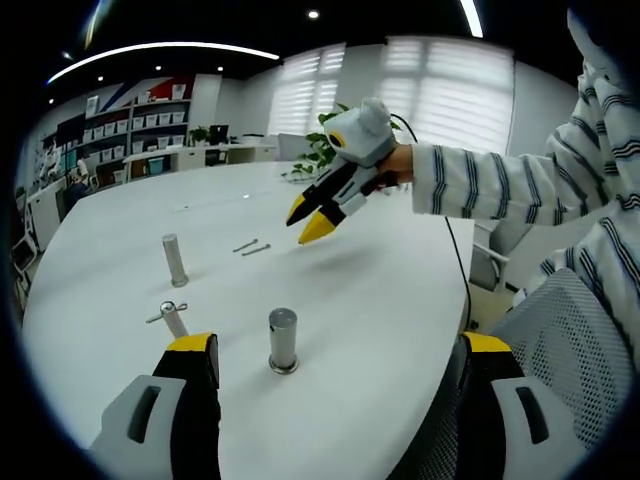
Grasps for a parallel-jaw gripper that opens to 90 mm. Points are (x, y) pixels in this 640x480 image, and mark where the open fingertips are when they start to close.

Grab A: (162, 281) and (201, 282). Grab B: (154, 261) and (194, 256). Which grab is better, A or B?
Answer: B

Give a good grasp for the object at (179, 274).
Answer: [[159, 264], [188, 255]]

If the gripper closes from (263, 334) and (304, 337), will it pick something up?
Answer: Yes

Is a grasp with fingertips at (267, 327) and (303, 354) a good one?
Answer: Yes

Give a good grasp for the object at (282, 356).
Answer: [[261, 343], [304, 340]]

